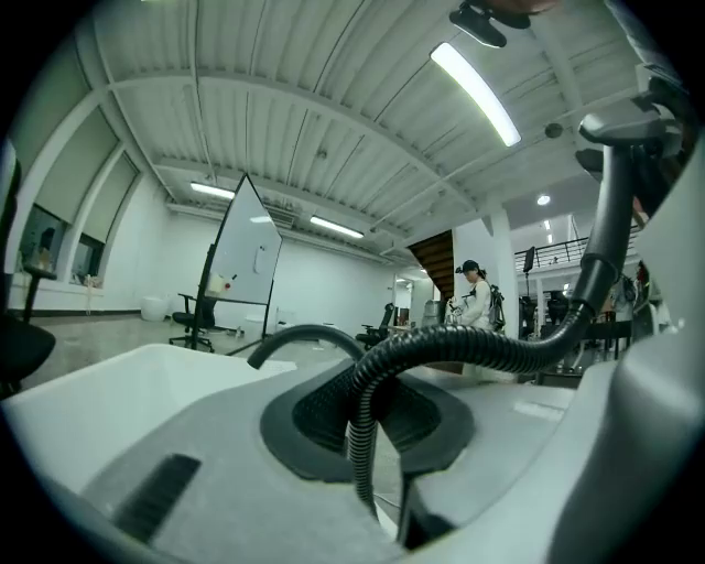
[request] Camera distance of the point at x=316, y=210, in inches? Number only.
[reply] 132.0
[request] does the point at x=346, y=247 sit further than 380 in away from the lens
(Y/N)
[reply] N
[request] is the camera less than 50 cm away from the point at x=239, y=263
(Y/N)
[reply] N
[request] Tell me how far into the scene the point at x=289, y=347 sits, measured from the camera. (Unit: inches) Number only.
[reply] 120.4
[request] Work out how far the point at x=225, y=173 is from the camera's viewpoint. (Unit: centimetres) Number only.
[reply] 209.2
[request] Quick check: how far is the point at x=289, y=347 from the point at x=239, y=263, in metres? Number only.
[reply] 2.488
